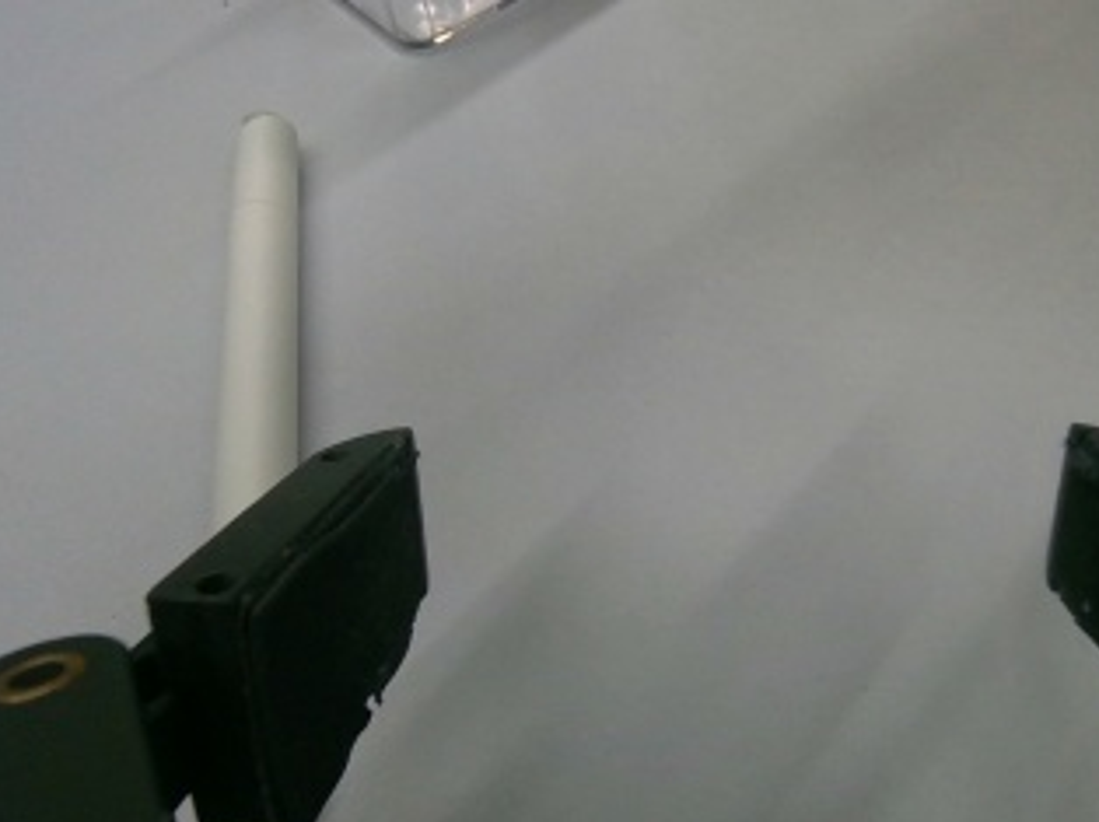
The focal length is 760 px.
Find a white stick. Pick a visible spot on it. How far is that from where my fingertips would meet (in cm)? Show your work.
Where the fingertips would meet: at (728, 463), depth ≈ 11.2 cm
White stick: at (253, 456), depth ≈ 12.7 cm
Ahead = object depth - fingertip depth = 12.7 - 11.2 = 1.5 cm
Right of the fingertips ≈ -7.9 cm
Down from the fingertips ≈ 0.0 cm
Straight-line distance = √(ahead² + right² + down²) = √(1.5² + (-7.9)² + 0.0²) = 8.0 cm
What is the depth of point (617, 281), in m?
0.155
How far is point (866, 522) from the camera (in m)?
0.129
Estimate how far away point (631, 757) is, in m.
0.111
